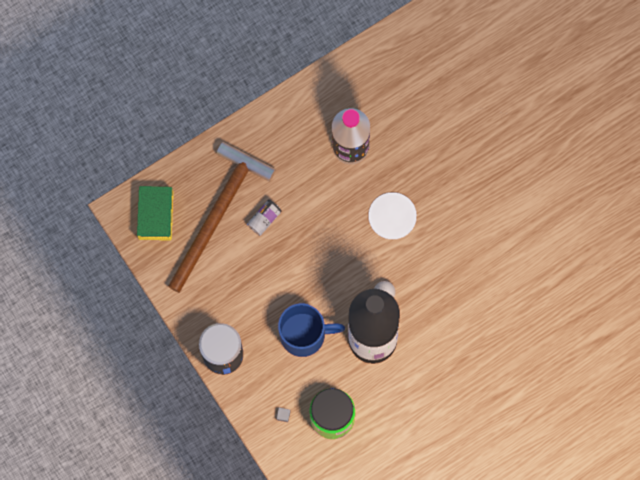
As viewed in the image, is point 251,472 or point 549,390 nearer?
point 549,390

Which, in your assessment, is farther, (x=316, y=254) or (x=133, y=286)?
(x=133, y=286)

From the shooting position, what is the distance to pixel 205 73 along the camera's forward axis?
498.1cm

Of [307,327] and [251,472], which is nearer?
[307,327]

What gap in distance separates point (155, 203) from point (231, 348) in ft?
1.08

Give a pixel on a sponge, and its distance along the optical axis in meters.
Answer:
[155, 213], 4.167 meters

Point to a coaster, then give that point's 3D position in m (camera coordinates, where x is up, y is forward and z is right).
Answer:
(392, 216), at (0.043, 4.189, 0.133)

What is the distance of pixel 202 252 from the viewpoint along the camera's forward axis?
4.17m

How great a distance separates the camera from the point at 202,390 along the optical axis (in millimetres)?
4817

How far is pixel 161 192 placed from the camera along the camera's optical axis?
4176 millimetres

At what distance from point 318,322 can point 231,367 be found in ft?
0.61

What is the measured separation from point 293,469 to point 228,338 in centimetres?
26.8

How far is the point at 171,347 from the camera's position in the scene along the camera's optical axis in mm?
4840

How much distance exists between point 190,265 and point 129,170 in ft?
2.70

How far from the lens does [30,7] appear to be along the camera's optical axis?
5022 mm

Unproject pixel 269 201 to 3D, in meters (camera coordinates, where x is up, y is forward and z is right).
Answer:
(0.070, 4.172, -0.092)

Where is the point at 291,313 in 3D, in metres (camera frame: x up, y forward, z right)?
(-0.132, 4.119, -0.051)

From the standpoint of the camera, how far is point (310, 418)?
405.2 centimetres

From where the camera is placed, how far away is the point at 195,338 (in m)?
4.14
